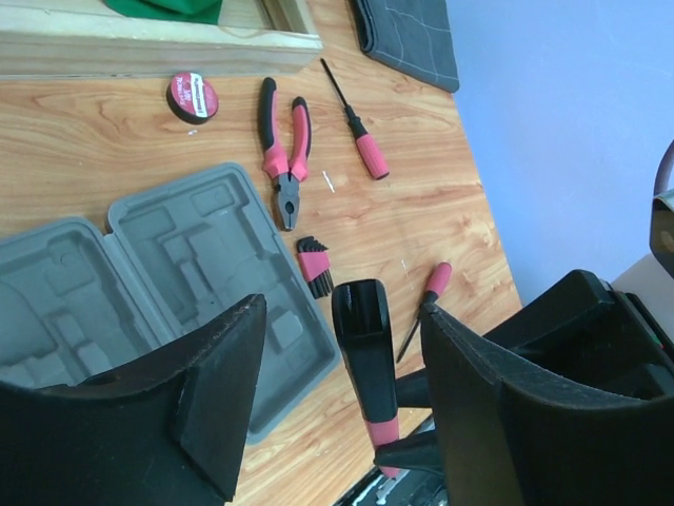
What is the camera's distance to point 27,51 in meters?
0.25

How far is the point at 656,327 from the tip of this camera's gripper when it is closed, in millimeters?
137

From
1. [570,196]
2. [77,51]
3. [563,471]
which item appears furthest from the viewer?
[570,196]

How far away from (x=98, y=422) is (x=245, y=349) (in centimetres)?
6.8

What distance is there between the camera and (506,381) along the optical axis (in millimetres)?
77

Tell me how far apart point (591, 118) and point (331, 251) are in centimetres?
50.7

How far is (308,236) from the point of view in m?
0.42

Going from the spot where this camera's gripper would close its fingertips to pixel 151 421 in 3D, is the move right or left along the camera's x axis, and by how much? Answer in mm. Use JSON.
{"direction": "left", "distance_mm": 28}

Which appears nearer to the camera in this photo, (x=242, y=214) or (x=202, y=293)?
(x=202, y=293)

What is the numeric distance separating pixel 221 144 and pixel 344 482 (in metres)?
0.33

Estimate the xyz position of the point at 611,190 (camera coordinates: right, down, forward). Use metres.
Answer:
(0.428, -0.106, 0.650)

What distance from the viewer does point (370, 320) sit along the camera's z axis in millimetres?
129

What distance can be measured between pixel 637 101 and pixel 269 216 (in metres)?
0.59

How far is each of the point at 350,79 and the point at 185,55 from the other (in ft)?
0.83

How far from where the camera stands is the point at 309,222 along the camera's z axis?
42.4 centimetres

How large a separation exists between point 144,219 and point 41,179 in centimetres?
6.7

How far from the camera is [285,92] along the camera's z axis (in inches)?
17.45

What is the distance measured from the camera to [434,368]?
118 mm

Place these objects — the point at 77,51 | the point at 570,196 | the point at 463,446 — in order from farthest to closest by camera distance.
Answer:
the point at 570,196, the point at 77,51, the point at 463,446

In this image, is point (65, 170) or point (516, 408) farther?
point (65, 170)

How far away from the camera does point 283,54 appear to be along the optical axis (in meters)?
0.40

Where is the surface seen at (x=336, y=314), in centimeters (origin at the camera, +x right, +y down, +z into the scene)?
(-0.2, 1.8, 13.1)

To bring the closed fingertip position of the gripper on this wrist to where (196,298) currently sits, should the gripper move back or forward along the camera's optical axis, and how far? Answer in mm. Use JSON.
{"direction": "forward", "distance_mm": 157}

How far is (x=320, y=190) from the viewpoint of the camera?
44.6 centimetres

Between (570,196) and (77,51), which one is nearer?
(77,51)

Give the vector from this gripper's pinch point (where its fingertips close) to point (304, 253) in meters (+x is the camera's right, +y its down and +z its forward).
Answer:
(-0.037, -0.022, 0.252)

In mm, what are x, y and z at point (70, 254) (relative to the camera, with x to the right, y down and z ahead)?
(-176, -1, 262)
